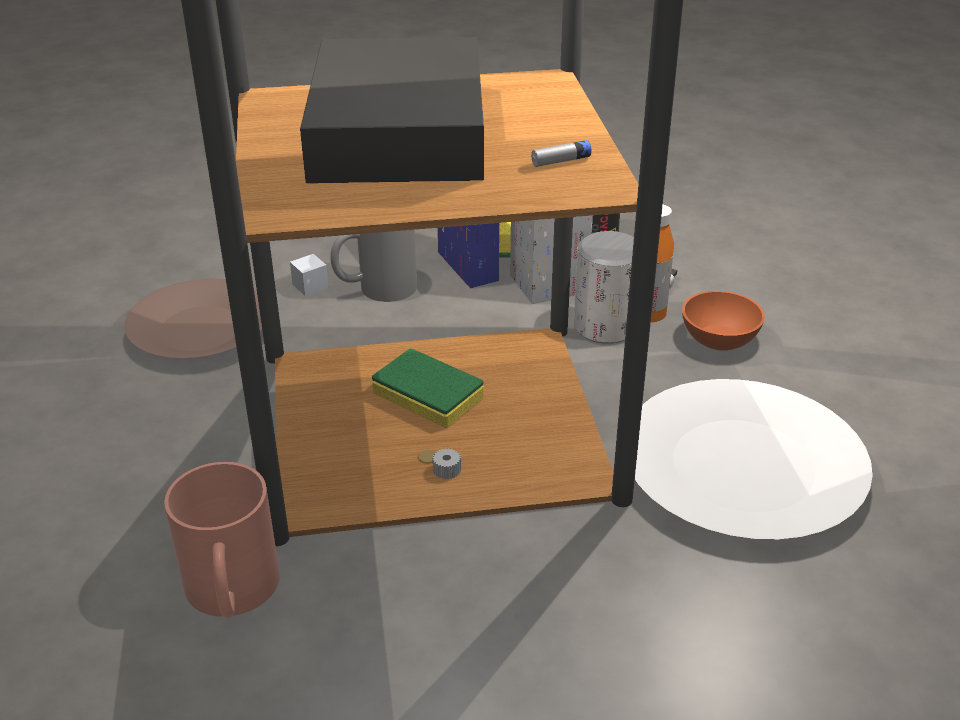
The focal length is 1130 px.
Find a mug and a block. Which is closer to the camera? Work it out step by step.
Mug: at (225, 547), depth ≈ 91.9 cm
Block: at (309, 274), depth ≈ 136.5 cm
Comparison: 91.9 < 136.5
Closer: mug
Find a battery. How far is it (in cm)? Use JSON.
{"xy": [561, 153], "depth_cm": 94.4}
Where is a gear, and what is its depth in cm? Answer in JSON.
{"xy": [446, 463], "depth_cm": 109.0}
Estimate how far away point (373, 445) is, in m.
1.137
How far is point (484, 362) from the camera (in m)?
1.252
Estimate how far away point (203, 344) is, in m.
1.287
